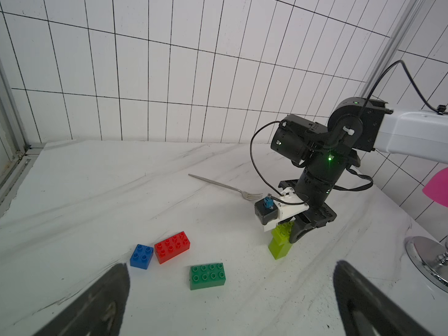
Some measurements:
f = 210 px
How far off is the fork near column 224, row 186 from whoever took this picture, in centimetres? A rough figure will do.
~58 cm
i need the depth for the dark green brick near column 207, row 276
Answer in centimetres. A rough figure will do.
~37 cm
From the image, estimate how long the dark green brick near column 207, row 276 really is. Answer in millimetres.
~64 mm
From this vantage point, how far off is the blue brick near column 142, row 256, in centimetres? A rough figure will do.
~36 cm
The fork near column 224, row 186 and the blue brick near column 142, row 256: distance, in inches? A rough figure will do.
~11 in
